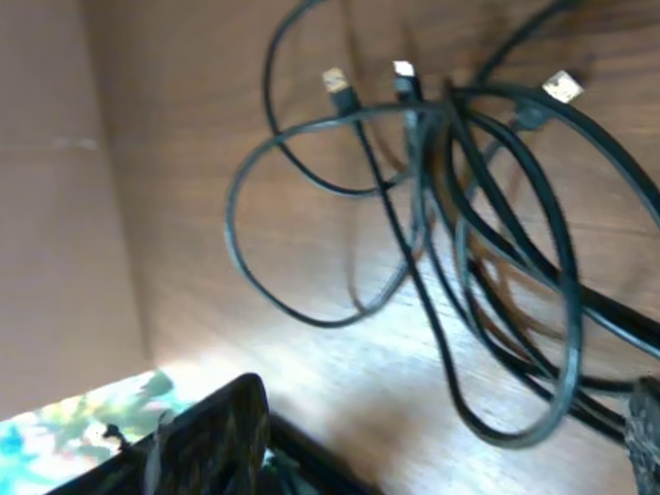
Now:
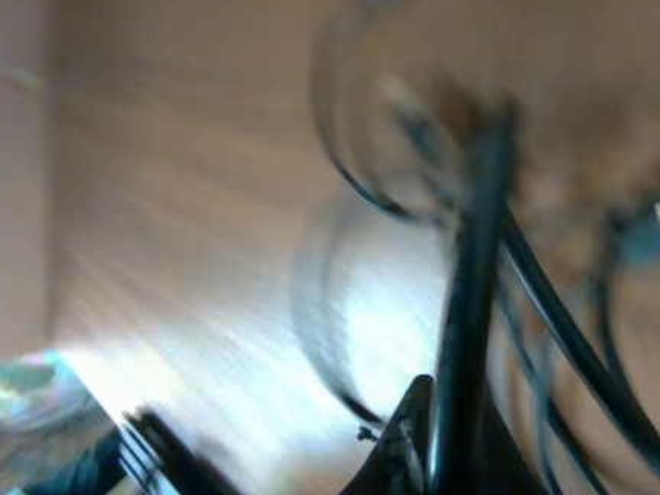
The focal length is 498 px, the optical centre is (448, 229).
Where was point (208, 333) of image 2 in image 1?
[256, 308]
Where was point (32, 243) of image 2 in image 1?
[121, 282]
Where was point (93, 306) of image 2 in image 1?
[174, 319]
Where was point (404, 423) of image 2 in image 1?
on the gripper
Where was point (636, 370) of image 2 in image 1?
[528, 220]
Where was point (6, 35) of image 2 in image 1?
[69, 116]
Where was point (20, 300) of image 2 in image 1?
[122, 331]
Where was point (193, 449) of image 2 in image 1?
[266, 410]
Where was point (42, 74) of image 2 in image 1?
[100, 140]
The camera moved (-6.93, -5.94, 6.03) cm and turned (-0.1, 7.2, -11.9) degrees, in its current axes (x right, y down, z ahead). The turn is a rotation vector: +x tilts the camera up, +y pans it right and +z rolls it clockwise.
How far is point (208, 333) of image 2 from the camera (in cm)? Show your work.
Same point in image 1: (256, 308)
Lens distortion: small
Corrected for the turn = (256, 308) rotated by (0.1, -7.2, 11.9) degrees = (167, 261)
Parallax in y = 261 - 333 = -72 px
Pixels from centre = 261 - 229 = 32 px
Depth = (focal length × move down - pixels from centre × move ahead) / parallax = (498 × (-5.94) - 32 × 6.03) / (-72) = (-2958.12 - 192.96) / (-72) = -3151.08 / (-72) = 43.8 cm
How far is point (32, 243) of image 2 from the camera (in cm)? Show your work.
Same point in image 1: (121, 282)
Lens distortion: small
Corrected for the turn = (121, 282) rotated by (0.1, -7.2, 11.9) degrees = (19, 204)
Parallax in y = 204 - 243 = -39 px
Pixels from centre = 204 - 229 = -25 px
Depth = (focal length × move down - pixels from centre × move ahead) / parallax = (498 × (-5.94) - (-25) × 6.03) / (-39) = (-2958.12 - (-150.75)) / (-39) = -2807.37 / (-39) = 72.0 cm
